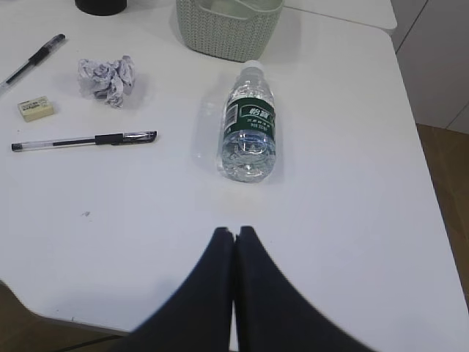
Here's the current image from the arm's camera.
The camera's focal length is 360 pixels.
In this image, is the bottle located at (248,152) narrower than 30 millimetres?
No
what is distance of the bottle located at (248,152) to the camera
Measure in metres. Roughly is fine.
0.37
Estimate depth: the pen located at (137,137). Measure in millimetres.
420
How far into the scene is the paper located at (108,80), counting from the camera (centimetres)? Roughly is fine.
43
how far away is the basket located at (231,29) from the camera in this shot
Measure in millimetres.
493
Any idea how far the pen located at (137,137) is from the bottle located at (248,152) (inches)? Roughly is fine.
5
